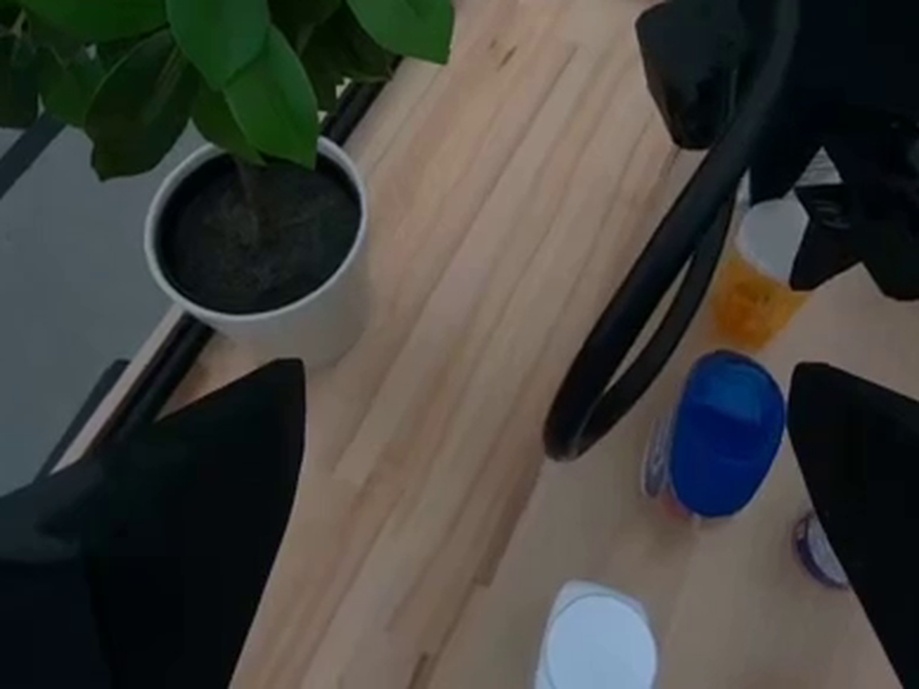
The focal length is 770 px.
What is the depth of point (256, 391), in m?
0.092
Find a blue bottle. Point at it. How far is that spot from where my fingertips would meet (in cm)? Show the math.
Where the fingertips would meet: at (564, 403), depth ≈ 11.0 cm
Blue bottle: at (716, 439), depth ≈ 29.5 cm
Ahead = object depth - fingertip depth = 29.5 - 11.0 = 18.5 cm
Right of the fingertips ≈ 7.6 cm
Down from the fingertips ≈ 4.6 cm
Distance = √(ahead² + right² + down²) = √(18.5² + 7.6² + 4.6²) = 20.5 cm
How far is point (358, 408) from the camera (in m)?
0.541
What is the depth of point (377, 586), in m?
0.489
